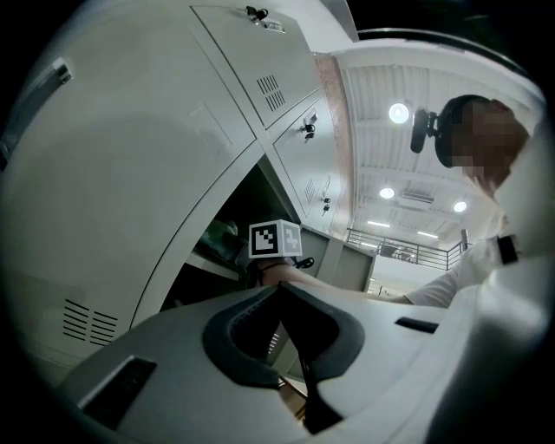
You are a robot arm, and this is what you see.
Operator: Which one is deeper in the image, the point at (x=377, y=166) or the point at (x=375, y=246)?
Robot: point at (x=375, y=246)
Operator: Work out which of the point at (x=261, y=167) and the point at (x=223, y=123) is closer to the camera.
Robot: point at (x=223, y=123)
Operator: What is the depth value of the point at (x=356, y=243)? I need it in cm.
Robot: 454.4
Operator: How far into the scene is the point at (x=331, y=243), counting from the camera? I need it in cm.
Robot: 37.4
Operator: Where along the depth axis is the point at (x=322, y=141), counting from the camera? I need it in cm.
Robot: 42.7
